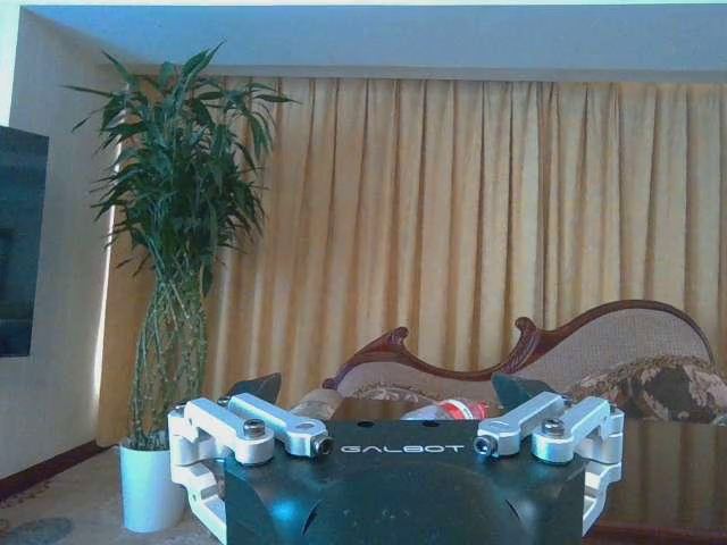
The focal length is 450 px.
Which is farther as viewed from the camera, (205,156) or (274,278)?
(274,278)

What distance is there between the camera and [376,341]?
205.2 cm

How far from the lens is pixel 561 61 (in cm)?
228.6

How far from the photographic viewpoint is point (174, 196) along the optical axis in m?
1.885

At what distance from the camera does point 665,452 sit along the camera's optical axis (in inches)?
24.80

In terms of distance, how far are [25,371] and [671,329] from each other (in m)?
3.023

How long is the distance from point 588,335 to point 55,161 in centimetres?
275.0

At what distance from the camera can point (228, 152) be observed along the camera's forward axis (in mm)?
2122

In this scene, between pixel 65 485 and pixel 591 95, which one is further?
pixel 591 95

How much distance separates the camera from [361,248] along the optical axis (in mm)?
2612

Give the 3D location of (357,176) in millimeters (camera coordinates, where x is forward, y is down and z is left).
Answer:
(2638, -605, 49)

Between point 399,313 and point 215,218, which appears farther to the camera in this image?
point 399,313

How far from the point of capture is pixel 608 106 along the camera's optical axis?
8.468 ft

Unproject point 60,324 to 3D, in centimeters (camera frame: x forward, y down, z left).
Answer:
(237.6, 24.4, 163.8)

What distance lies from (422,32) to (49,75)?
187.2 centimetres

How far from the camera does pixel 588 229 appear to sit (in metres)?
2.549

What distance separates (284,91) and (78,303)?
5.606 ft

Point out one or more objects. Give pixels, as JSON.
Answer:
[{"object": "bottle", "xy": [453, 409]}]
